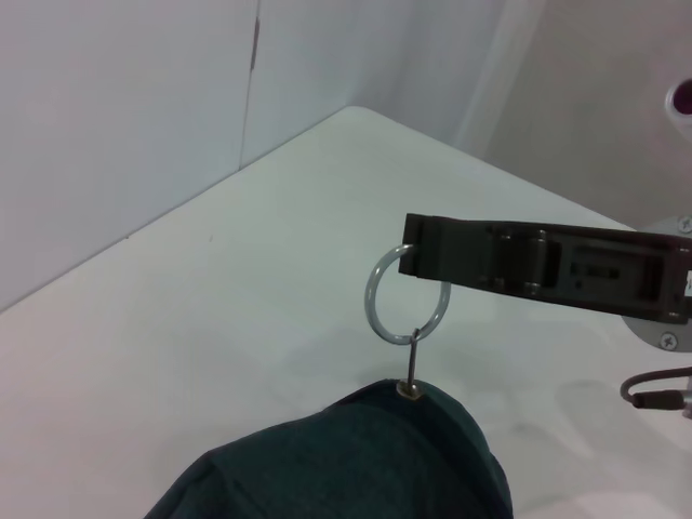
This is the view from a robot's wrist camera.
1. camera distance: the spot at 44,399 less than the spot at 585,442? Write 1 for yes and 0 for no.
1
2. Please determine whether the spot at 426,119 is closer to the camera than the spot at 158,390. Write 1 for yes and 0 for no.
0
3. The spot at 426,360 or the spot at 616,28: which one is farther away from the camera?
the spot at 616,28
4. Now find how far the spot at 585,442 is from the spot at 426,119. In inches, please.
26.5 inches
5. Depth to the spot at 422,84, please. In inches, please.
37.5 inches
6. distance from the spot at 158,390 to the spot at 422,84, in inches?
26.2 inches
